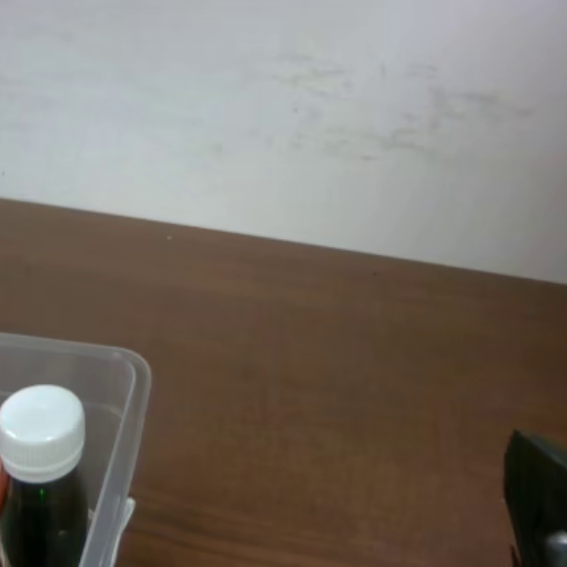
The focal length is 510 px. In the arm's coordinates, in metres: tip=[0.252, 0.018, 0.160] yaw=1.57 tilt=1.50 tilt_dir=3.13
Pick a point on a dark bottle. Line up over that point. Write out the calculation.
Dark bottle: at (41, 471)
Where the gripper would land: below the picture
Offset right in the picture ≈ -0.053 m
Offset up in the picture ≈ 0.055 m
Picture right, in the arm's axes = (cos(yaw), sin(yaw)) = (cos(1.57), sin(1.57)) = (0.001, 1.000)
Picture up, in the arm's axes = (-sin(yaw), cos(yaw)) = (-1.000, 0.001)
Move = offset right × picture right + offset up × picture up = -0.053 × (0.001, 1.000) + 0.055 × (-1.000, 0.001) = (-0.055, -0.053) m
Goal = tip + move = (0.252, 0.018) + (-0.055, -0.053) = (0.197, -0.035) m
Length of the move = √((-0.055)² + (-0.053)²) = 0.076 m
Lined up already (within 0.02 m)? 0.076 ≥ 0.02, so no
